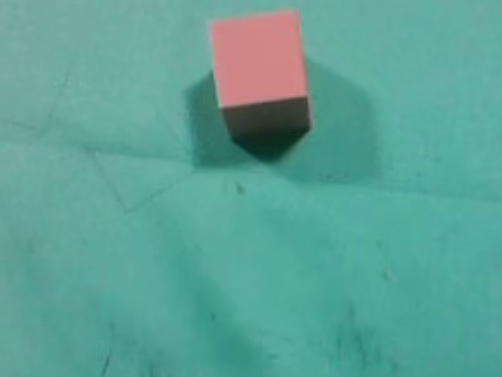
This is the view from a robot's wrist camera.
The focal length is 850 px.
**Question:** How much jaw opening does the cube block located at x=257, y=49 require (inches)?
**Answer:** 1.2 inches.

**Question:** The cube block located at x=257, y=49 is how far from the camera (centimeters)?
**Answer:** 29.8 centimeters.

